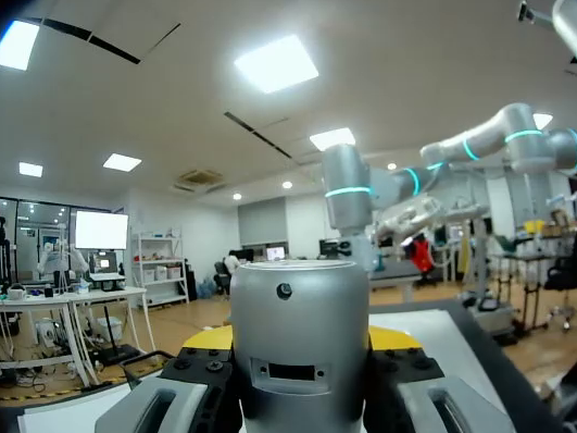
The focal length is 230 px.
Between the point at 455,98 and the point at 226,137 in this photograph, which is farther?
the point at 226,137

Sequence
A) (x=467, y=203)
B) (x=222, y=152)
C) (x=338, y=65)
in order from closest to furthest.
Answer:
(x=467, y=203), (x=338, y=65), (x=222, y=152)

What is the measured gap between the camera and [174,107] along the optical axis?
2.202 metres

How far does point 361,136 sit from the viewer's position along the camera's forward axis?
3298 millimetres

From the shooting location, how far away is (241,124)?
9.102ft

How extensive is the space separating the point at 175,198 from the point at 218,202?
46.62 inches

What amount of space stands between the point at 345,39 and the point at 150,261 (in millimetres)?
4717

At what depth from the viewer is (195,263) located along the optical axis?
518.9 centimetres

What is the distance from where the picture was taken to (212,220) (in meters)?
5.826

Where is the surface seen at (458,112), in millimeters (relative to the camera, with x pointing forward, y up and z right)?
(2333, 1508, 2317)

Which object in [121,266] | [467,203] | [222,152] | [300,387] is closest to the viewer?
[300,387]

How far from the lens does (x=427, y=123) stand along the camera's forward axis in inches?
108.95

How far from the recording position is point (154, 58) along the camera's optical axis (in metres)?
1.444

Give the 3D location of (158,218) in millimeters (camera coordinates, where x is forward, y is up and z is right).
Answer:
(4623, -3, -2954)

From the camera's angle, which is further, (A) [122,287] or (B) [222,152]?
(B) [222,152]

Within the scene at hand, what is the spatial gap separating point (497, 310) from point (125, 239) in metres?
3.538

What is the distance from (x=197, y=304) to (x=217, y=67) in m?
4.256

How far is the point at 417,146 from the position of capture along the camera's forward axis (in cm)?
348.9

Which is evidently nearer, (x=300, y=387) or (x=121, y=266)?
(x=300, y=387)

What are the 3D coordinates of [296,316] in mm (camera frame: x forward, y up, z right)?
(65, -30, 2)

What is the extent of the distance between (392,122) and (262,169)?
2.518 m

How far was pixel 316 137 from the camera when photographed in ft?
10.793

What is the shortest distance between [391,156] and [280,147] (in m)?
2.088
